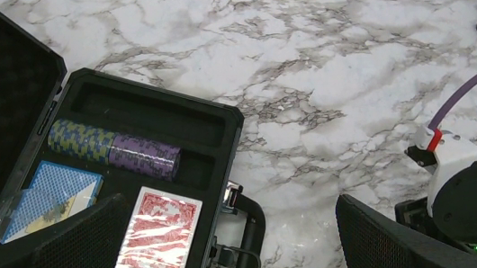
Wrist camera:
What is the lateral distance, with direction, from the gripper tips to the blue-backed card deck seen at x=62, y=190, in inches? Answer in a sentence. With respect to the gripper tips, the lateral displacement of the blue-backed card deck seen at x=62, y=190 is 7.0 in to the left.
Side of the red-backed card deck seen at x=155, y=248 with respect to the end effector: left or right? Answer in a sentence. In the photo, the red-backed card deck seen at x=155, y=248 is found to the left of the gripper.
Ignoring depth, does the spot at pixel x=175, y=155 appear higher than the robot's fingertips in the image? Yes.
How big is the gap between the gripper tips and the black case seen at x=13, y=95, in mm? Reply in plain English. Straight-line range from the fingertips to the black case seen at x=13, y=95: 344 mm.
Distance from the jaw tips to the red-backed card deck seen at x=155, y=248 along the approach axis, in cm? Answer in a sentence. The approach-axis offset between the TCP and the red-backed card deck seen at x=155, y=248 is 7.2 cm.
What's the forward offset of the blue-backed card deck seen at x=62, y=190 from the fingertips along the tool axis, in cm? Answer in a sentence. The approach depth from the fingertips to the blue-backed card deck seen at x=62, y=190 is about 12.0 cm.
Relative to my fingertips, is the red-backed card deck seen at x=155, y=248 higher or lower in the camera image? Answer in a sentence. The red-backed card deck seen at x=155, y=248 is lower in the camera image.
